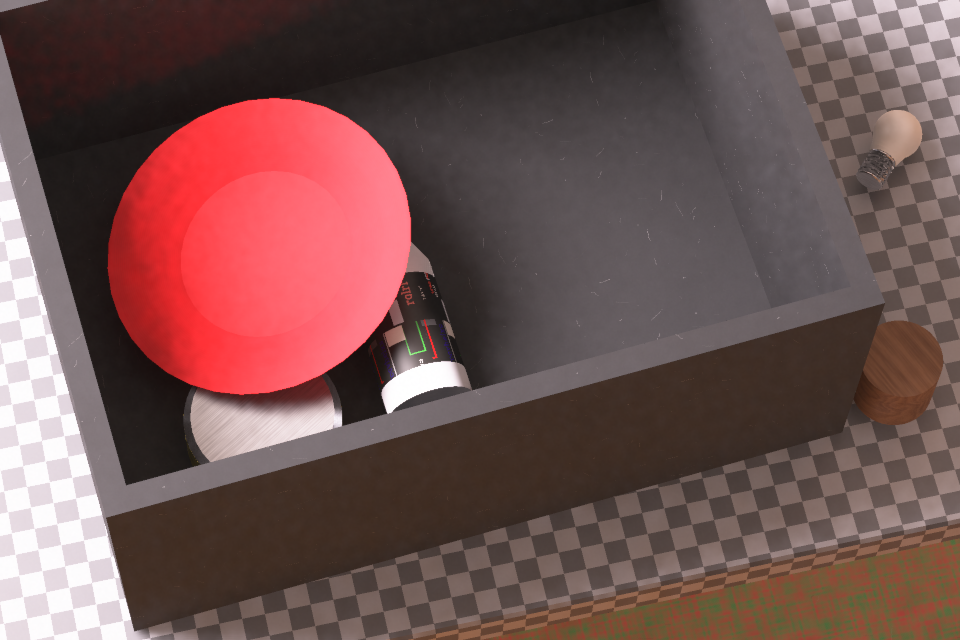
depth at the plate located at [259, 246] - 5.6 ft
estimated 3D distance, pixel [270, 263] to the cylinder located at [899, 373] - 1.1 ft
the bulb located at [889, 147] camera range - 5.8 ft
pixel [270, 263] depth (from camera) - 5.6 ft
